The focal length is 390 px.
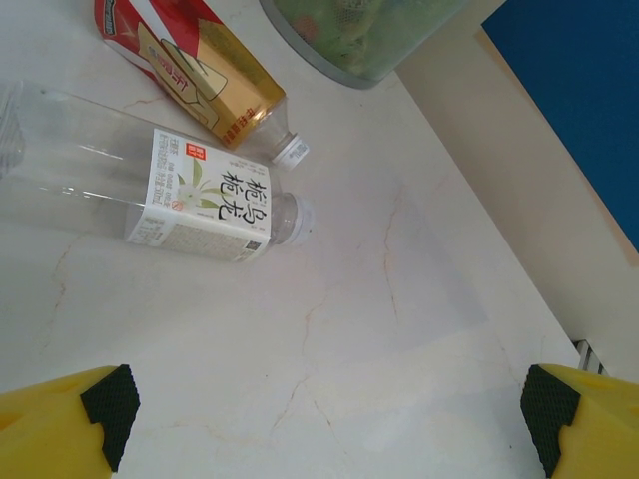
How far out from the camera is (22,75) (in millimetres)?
253

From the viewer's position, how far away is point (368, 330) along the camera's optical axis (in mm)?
336

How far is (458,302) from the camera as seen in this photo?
1.440 ft

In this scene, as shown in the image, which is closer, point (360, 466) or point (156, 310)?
point (156, 310)

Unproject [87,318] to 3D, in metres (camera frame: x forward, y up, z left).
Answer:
(0.213, -0.044, 0.127)

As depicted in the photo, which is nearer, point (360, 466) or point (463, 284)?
point (360, 466)

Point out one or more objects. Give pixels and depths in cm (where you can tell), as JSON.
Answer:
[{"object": "amber bottle", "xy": [200, 70], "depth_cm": 27.8}, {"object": "white-labelled clear bottle", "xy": [200, 195]}, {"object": "bin", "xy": [369, 46], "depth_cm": 45.5}]

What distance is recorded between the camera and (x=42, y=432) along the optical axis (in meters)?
0.068

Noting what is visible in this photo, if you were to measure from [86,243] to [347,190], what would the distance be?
0.823 ft

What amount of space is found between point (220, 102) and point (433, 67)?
462mm

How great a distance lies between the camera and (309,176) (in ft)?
1.250

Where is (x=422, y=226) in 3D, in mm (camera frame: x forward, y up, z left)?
(465, 15, -122)

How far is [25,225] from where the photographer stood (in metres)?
0.215

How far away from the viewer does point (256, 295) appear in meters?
0.284

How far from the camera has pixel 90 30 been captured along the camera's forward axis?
0.989 ft

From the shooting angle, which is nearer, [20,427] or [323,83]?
[20,427]

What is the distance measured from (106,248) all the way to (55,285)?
0.114 feet

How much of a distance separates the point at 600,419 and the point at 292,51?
18.94 inches
